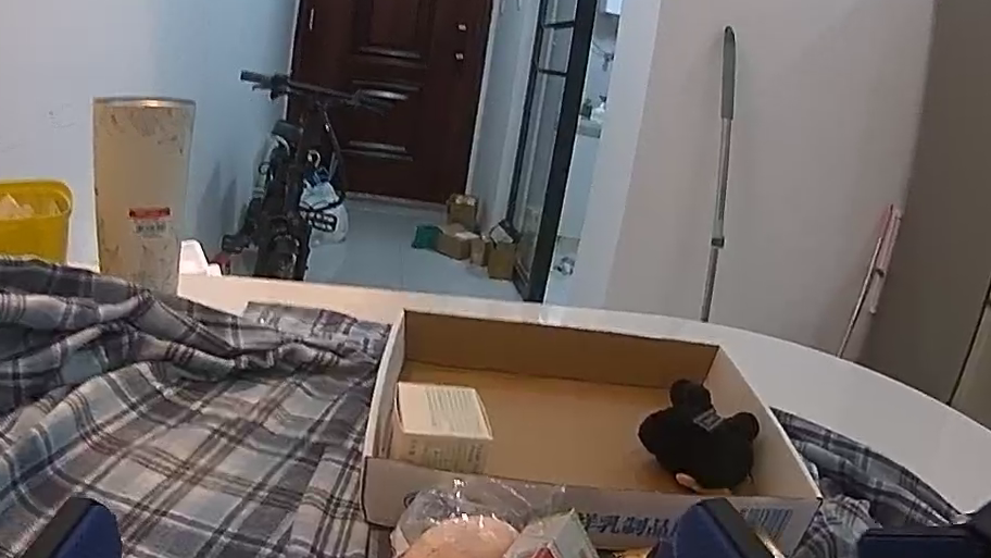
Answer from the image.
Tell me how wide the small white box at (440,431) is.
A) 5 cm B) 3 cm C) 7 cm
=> A
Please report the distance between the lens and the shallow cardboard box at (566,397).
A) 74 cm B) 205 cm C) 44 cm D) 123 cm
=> C
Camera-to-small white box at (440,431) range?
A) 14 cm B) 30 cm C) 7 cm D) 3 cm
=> B
